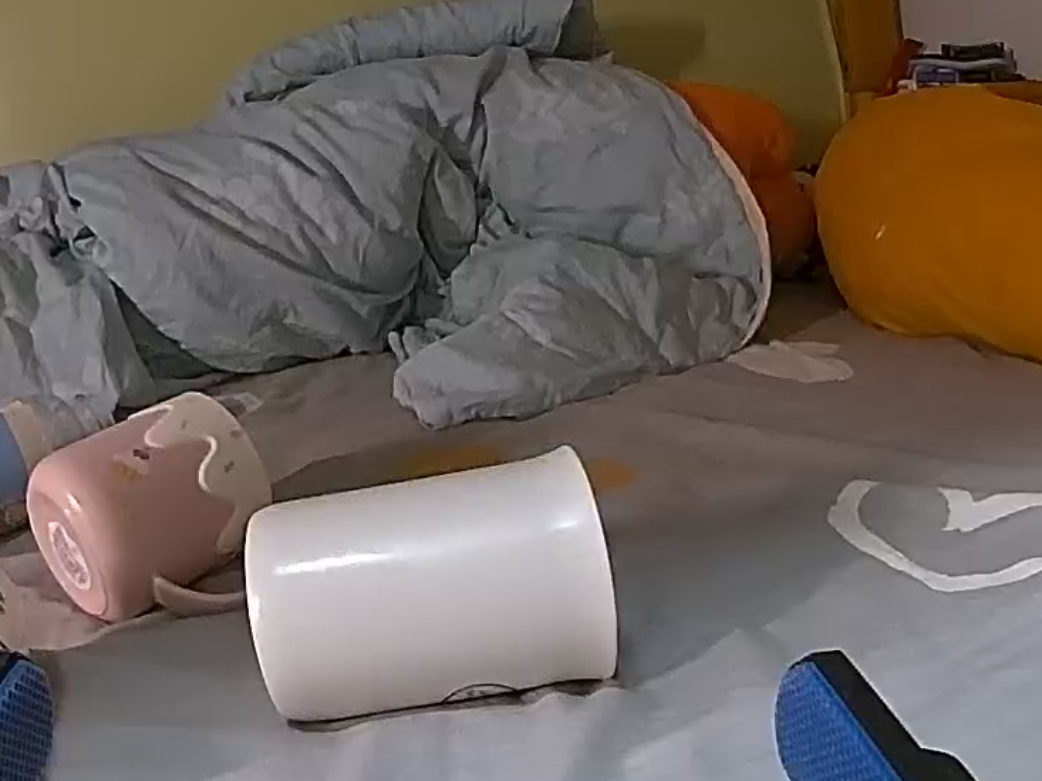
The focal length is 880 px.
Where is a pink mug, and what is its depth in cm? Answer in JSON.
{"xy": [135, 507], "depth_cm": 35.2}
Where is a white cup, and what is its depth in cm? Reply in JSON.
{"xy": [468, 583], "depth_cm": 25.8}
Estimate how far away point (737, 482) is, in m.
0.424
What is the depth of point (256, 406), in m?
0.659
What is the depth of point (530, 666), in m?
0.263
